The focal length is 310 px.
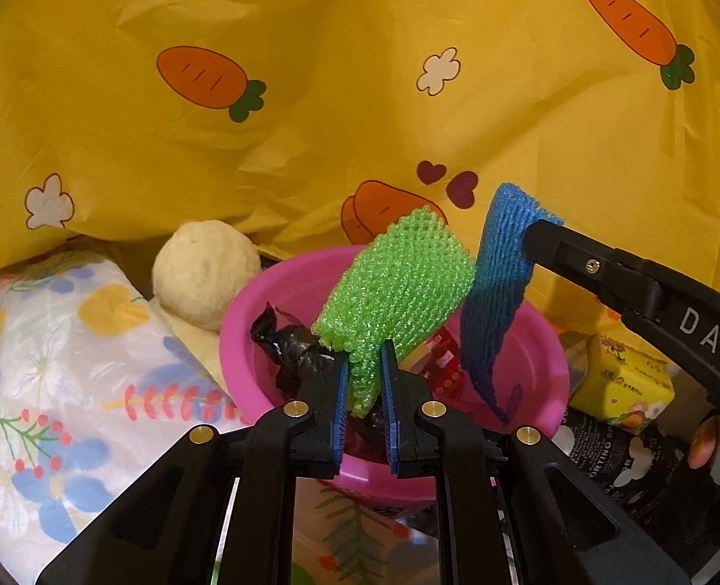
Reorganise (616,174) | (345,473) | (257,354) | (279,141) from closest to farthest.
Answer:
1. (345,473)
2. (257,354)
3. (616,174)
4. (279,141)

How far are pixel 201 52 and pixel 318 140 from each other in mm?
227

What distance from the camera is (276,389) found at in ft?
0.63

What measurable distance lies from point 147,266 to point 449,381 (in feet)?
1.30

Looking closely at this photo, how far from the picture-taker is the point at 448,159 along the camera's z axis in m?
0.34

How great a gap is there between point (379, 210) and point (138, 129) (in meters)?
0.34

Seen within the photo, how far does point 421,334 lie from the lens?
5.56 inches

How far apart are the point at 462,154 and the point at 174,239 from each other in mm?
357

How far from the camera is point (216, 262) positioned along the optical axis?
0.31m

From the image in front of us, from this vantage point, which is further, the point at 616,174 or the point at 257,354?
the point at 616,174

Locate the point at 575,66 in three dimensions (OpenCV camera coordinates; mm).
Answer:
(237, -244, 203)

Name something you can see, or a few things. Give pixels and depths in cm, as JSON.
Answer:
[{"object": "pink plastic basin", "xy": [542, 358], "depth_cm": 19.4}, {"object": "yellow carrot-print cloth", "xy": [369, 80], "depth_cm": 34.5}]

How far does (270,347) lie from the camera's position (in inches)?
7.93

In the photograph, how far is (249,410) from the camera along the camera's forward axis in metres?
0.13

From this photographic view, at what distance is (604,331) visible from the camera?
310 millimetres

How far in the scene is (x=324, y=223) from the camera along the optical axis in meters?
0.46

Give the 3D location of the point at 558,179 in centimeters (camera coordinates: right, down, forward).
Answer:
(23.1, -12.8, 28.6)
